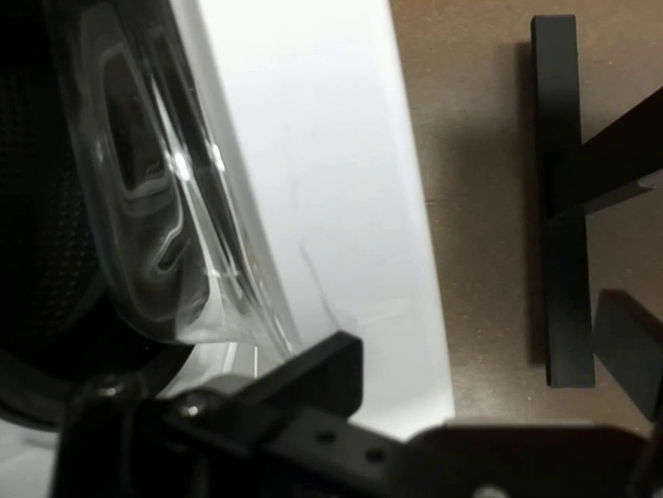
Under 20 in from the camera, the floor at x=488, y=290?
No
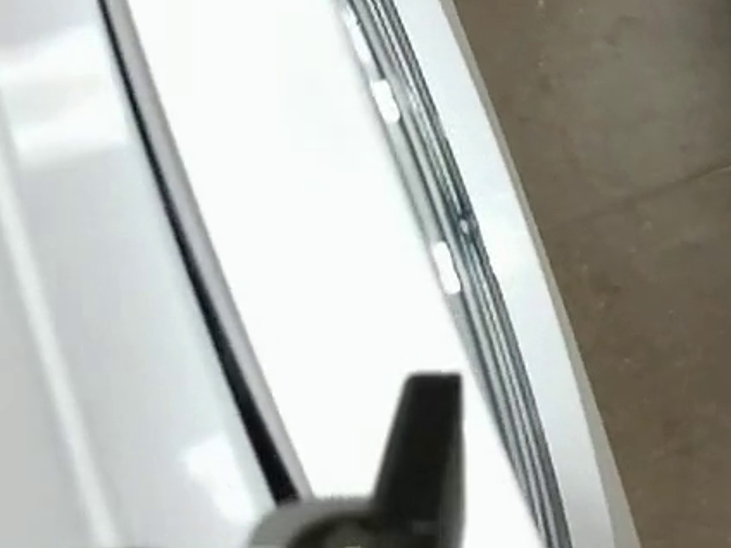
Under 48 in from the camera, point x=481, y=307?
Yes
